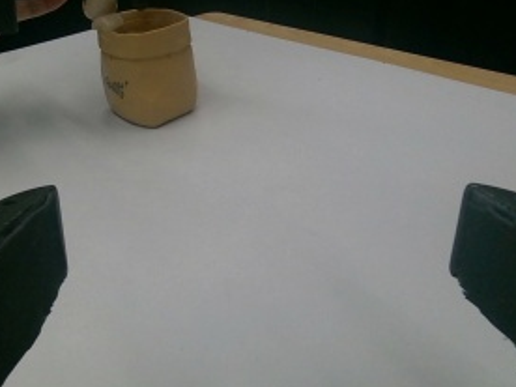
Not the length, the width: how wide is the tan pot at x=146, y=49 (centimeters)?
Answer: roughly 7.4 centimeters
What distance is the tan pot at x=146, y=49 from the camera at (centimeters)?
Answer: roughly 29.7 centimeters
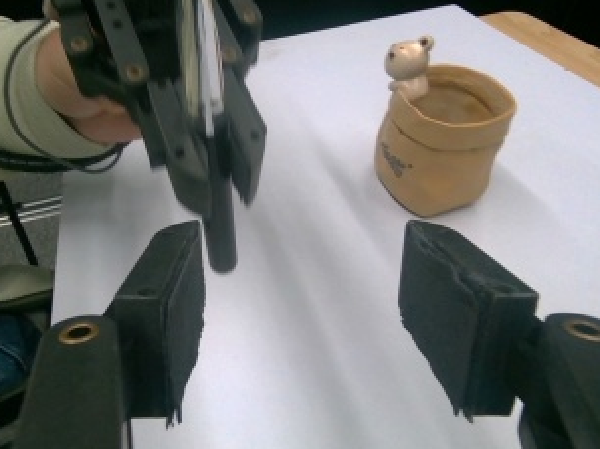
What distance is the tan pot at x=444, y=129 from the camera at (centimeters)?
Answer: roughly 25.1 centimeters
